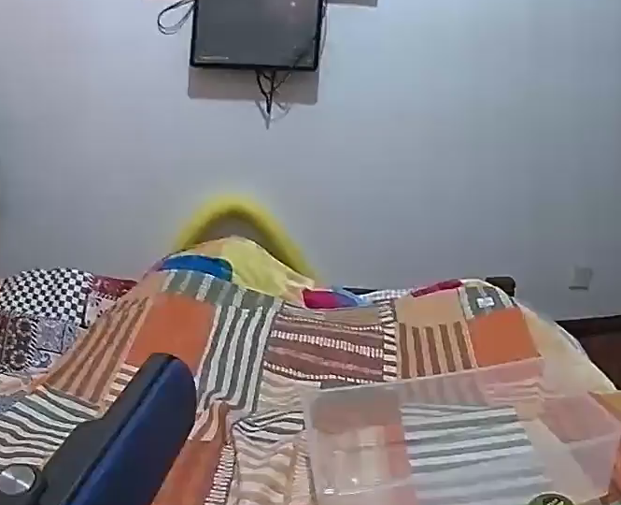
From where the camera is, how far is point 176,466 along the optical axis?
1.826 ft

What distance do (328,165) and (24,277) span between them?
1.010m

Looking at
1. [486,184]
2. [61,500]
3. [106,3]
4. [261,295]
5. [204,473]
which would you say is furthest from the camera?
[486,184]

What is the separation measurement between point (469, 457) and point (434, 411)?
6.1 centimetres

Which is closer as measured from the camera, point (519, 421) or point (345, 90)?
point (519, 421)

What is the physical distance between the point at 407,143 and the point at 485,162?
0.920 feet

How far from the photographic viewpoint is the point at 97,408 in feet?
2.403

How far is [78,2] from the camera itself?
1.624 m

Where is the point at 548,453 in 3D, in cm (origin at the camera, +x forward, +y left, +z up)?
(40.1, -17.7, -16.0)

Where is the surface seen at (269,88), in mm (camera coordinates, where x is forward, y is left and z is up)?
(1748, 139, 504)

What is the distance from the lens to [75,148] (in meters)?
1.754

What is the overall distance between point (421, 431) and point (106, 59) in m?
1.575

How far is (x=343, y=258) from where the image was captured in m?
1.927

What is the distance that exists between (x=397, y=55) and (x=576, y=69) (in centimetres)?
65.5

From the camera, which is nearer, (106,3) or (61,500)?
(61,500)

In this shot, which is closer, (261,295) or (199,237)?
(261,295)

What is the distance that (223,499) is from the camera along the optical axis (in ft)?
1.681

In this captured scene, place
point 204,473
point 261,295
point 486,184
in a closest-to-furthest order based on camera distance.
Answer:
1. point 204,473
2. point 261,295
3. point 486,184

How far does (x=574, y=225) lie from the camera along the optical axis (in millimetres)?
1957

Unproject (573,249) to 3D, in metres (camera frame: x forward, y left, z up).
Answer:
(1.987, -0.974, 0.001)

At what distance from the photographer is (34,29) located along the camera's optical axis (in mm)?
1633

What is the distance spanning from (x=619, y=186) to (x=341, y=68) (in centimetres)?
113.1

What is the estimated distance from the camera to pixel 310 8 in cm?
161.7
